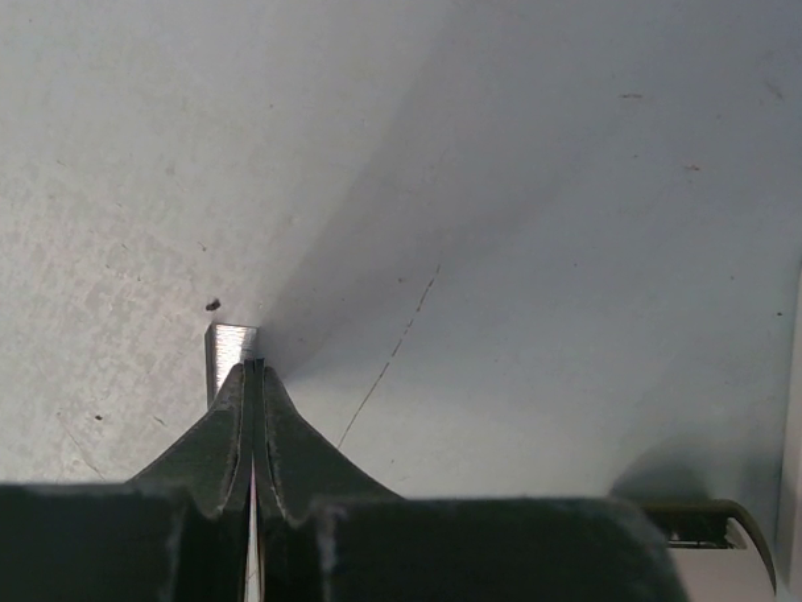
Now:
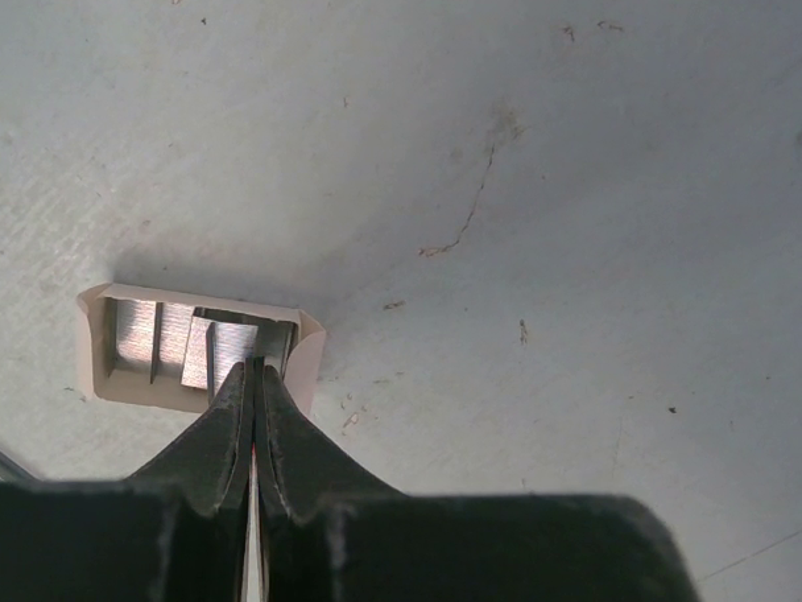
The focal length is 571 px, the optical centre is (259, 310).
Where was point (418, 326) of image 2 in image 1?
out of view
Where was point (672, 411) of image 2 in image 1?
[98, 418]
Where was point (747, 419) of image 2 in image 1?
[166, 411]
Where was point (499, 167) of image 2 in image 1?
out of view
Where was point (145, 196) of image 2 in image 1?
out of view
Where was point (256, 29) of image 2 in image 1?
out of view
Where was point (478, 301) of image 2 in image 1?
out of view
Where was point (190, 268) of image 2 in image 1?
out of view
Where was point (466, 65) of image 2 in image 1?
out of view
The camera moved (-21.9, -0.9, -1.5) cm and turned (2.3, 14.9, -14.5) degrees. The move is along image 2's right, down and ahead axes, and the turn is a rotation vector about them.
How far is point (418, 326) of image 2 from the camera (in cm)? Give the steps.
In image 1: out of view, so can't triangulate
Estimated depth ~ 16.0 cm
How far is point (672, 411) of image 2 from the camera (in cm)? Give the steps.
In image 1: (98, 418)
Lens distortion: small
With the camera's turn undone = (98, 418) rotated by (-2.3, -14.9, 14.5) degrees = (-109, 387)
Disparity in x = -109 - 672 = -781 px
Pixels from centre = -109 - 259 = -368 px
Depth = (focal length * move right - pixels from centre * move ahead) / disparity = (571 * (-21.9) - (-368) * (-1.5)) / (-781) = (-12504.9 - 552) / (-781) = -13056.9 / (-781) = 16.7 cm
